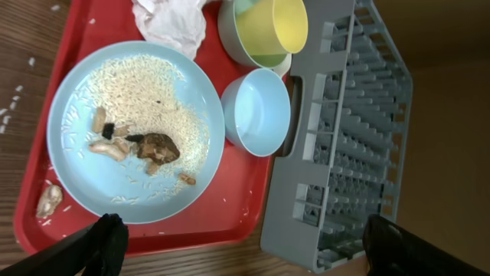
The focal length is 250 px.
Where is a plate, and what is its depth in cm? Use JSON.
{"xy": [94, 177], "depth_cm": 23.4}
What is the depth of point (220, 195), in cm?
35.6
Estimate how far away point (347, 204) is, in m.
0.635
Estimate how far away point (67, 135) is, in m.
0.214
